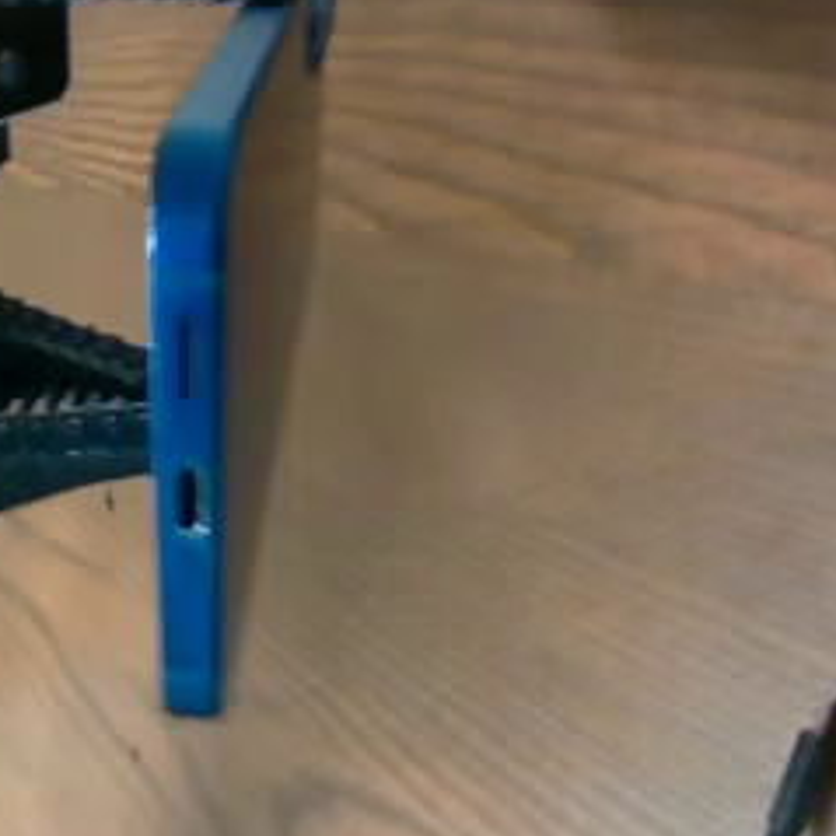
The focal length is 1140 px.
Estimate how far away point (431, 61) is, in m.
0.379
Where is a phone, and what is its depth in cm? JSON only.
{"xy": [239, 145], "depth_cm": 12.2}
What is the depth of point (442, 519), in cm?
36.1
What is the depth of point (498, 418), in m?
0.343
